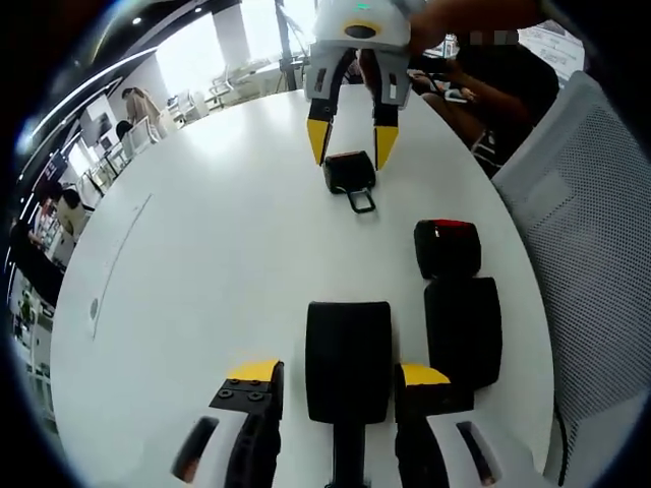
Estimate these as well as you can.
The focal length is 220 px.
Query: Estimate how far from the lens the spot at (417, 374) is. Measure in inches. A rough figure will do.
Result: around 3 in
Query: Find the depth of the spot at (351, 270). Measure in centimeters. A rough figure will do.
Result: around 16 cm
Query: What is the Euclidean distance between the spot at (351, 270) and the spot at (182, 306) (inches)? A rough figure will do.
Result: around 6 in
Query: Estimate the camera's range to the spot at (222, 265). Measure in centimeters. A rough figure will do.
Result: around 18 cm
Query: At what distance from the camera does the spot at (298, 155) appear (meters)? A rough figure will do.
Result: around 0.25 m
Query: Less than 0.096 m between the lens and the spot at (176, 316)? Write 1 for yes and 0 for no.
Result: 0
